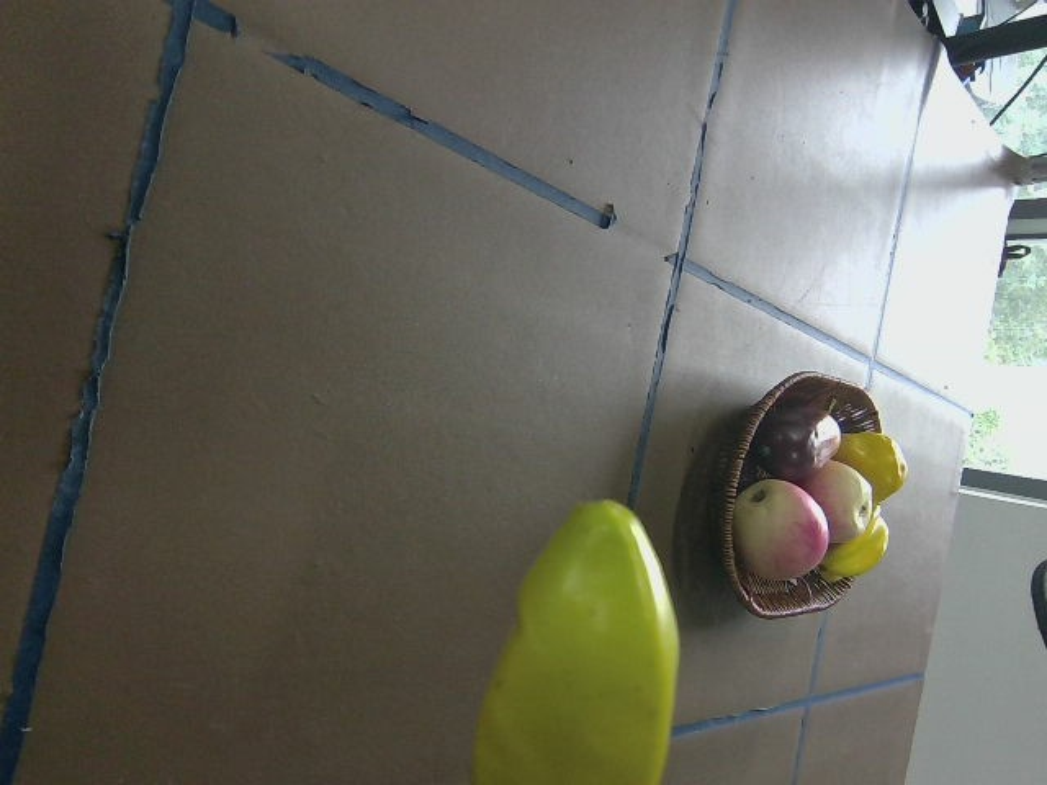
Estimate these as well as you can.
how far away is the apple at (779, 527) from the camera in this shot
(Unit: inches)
24.3in.
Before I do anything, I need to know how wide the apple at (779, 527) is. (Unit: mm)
78mm.
